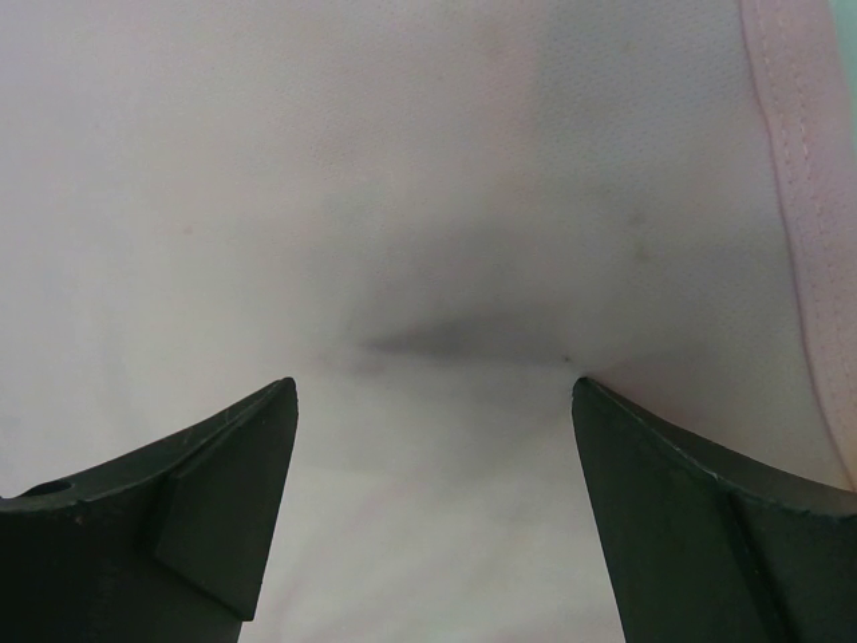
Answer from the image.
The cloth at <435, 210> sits 50 mm from the gripper's fingertips.
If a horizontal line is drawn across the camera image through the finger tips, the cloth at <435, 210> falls above it.
